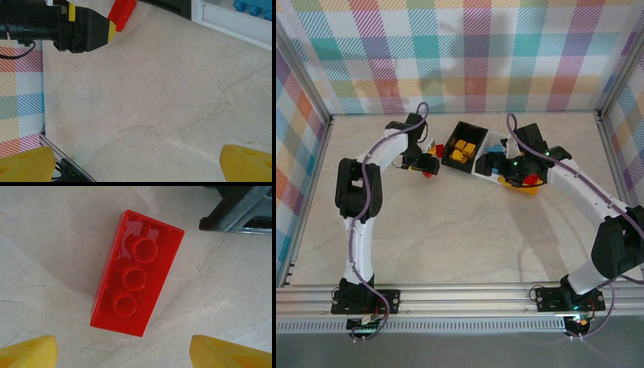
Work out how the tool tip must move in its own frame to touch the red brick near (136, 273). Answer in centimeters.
right 0.7, up 3.2, forward 1.8

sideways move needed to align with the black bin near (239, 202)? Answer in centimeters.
right 4.4

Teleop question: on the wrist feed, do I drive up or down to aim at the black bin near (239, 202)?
up

